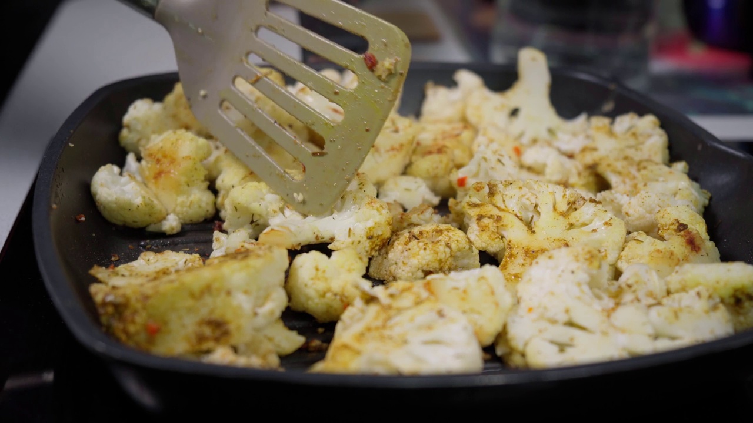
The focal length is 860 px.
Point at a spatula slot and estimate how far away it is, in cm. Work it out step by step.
Pixel: (263, 144)
Endpoints: (220, 104), (302, 178)
Size in pixels = √((302 - 220)² + (178 - 104)²) = 110 px
Physical size ≈ 4.5 cm
Distance = focal length × physical size / size in pixels = 860 × 4.5 / 110 = 35.2 cm
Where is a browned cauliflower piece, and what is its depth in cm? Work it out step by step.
Pixel: (202, 306)
Endpoints: (100, 318), (287, 297)
Size in pixels = √((287 - 100)² + (318 - 297)²) = 188 px
Physical size ≈ 5.7 cm
Distance = focal length × physical size / size in pixels = 860 × 5.7 / 188 = 26.1 cm
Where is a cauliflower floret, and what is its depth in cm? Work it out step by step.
Pixel: (602, 312)
Endpoints: (510, 315), (726, 312)
Size in pixels = √((726 - 510)² + (315 - 312)²) = 216 px
Physical size ≈ 6.9 cm
Distance = focal length × physical size / size in pixels = 860 × 6.9 / 216 = 27.5 cm
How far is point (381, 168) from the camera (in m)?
0.36
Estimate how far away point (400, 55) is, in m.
0.29
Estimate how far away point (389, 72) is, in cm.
29.0
